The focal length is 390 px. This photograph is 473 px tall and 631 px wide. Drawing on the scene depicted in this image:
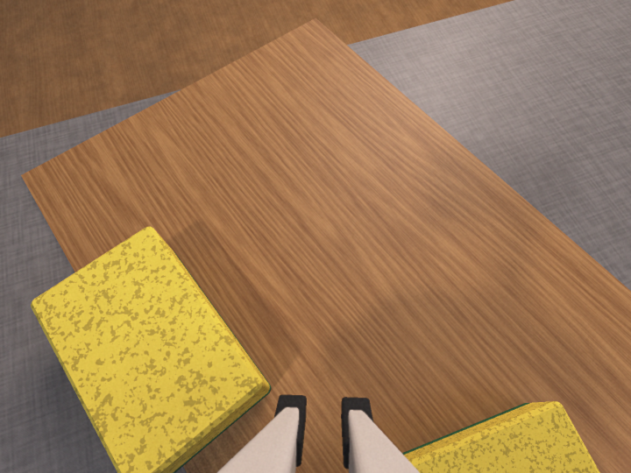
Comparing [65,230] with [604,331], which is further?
[65,230]

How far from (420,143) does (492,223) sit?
7.1 centimetres

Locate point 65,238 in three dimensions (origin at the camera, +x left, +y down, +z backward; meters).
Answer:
(0.150, 0.001, -0.236)

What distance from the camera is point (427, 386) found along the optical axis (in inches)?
7.91

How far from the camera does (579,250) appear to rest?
0.761 feet

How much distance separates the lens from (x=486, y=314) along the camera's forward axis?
0.216 meters

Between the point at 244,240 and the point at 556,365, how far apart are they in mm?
183

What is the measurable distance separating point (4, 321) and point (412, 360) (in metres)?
0.223

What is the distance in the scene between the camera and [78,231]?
238 millimetres

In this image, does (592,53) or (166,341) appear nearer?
(166,341)

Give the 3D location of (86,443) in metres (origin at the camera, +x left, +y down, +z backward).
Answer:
(0.112, 0.101, -0.191)

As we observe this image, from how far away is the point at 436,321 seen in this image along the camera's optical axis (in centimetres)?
21.5

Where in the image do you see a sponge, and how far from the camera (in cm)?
(148, 356), 17.1 cm

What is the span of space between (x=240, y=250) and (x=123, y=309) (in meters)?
0.073

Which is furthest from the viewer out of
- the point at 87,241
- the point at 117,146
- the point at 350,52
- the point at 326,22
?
the point at 326,22

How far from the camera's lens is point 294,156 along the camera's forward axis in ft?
0.854

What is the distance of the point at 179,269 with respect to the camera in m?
0.188

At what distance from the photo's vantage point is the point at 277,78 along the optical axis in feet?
0.948
